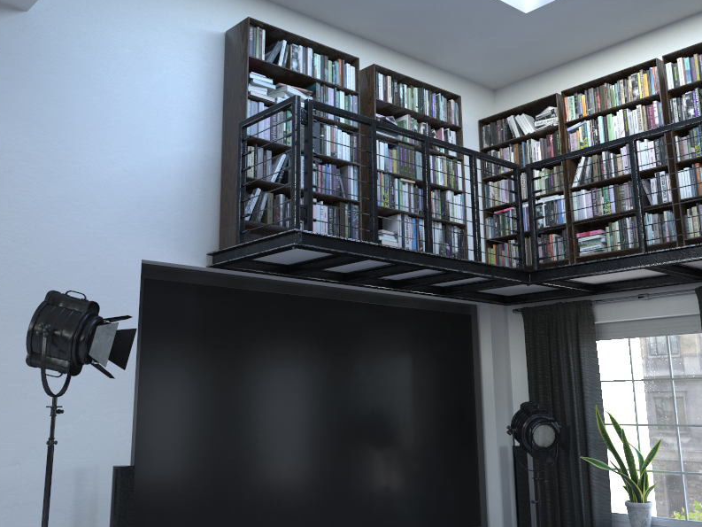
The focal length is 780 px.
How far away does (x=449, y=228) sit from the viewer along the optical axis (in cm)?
644

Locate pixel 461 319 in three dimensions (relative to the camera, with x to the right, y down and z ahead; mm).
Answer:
(968, 484, 6955)

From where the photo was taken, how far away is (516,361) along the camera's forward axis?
7.09 metres

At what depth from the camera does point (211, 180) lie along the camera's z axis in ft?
17.2

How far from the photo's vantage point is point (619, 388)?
21.3 feet

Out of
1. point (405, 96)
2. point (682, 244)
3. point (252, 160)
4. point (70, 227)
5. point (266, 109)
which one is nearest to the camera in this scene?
point (70, 227)

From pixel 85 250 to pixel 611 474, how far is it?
4.46m

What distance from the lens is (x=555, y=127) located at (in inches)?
264

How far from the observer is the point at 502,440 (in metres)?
6.90

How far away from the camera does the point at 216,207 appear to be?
526 cm

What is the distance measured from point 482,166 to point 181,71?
315 centimetres

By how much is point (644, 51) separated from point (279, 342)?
151 inches

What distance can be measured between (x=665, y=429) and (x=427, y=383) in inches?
72.3

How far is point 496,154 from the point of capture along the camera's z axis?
7155 mm

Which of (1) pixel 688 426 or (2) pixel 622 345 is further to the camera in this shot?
(2) pixel 622 345

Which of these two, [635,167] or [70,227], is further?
[635,167]

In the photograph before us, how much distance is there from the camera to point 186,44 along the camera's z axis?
527 centimetres

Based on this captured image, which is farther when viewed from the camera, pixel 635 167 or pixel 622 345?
pixel 622 345

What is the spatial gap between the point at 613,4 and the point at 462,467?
390cm

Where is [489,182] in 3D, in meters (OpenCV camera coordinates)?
(1.27, -0.74, 7.21)

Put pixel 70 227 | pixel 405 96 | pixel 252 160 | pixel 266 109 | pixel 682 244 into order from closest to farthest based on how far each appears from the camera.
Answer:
pixel 70 227 → pixel 266 109 → pixel 252 160 → pixel 682 244 → pixel 405 96

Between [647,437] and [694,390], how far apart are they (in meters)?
0.54

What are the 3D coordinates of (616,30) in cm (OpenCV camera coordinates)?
(218, -191, 640)
